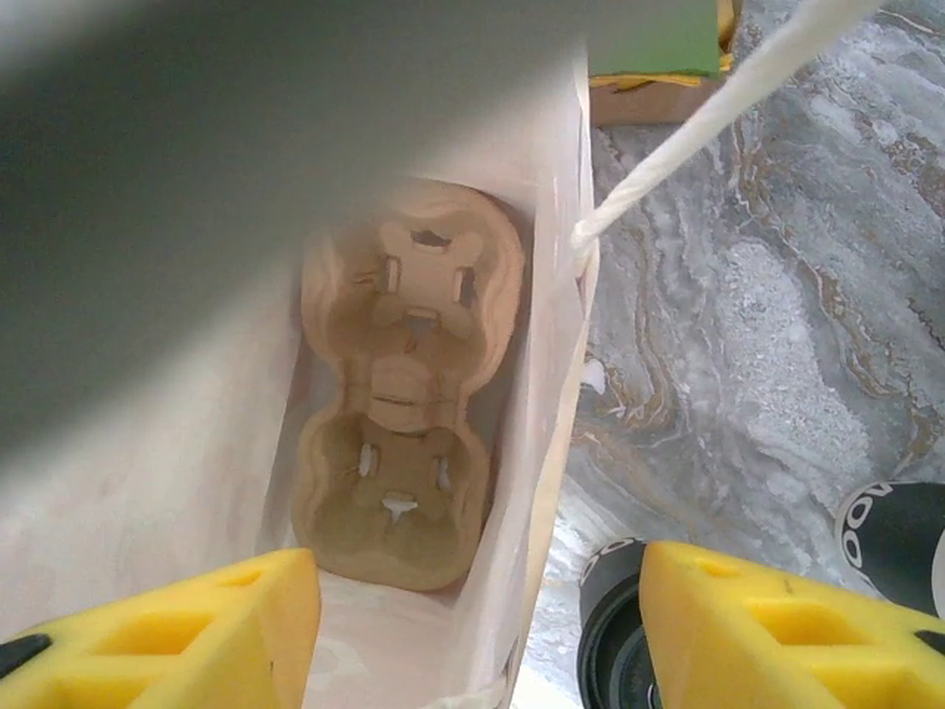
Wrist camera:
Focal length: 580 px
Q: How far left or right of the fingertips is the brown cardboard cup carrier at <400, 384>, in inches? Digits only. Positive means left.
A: 1.5
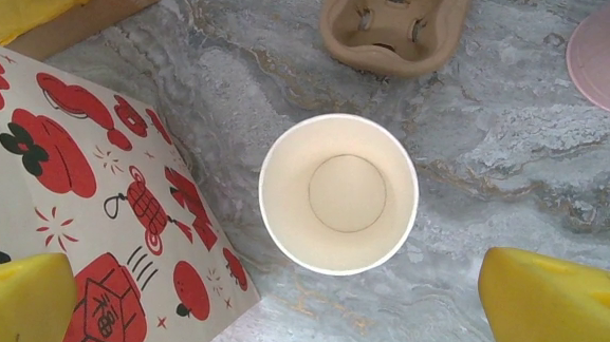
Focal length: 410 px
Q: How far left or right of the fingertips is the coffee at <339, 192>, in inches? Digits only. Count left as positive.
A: -2.1
